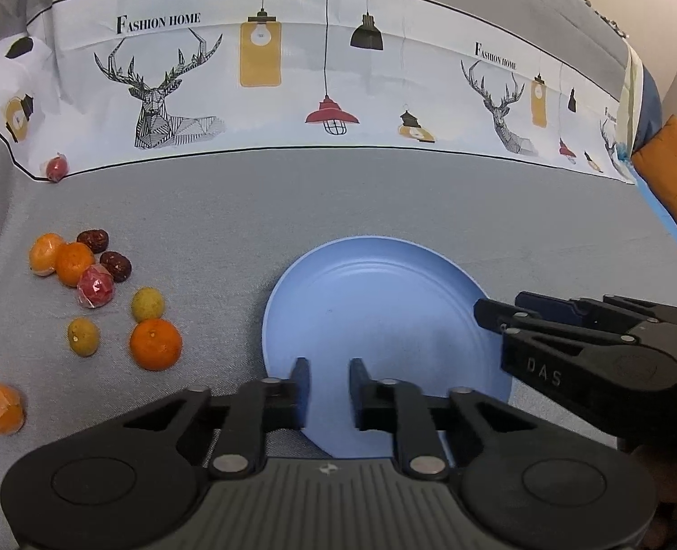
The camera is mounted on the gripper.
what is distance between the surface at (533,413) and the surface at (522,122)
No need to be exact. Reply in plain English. Looks like 0.63 metres.
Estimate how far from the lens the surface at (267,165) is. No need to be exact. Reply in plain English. It's roughly 0.38 metres from the lens.
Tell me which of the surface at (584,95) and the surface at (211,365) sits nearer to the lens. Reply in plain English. The surface at (211,365) is closer.
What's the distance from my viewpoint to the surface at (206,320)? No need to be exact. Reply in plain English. Estimated at 0.24 metres.
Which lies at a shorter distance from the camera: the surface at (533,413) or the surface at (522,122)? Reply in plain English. The surface at (533,413).
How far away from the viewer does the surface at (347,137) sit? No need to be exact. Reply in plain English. Roughly 0.45 metres.
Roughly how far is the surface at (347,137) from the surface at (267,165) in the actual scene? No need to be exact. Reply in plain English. I get 0.14 metres.
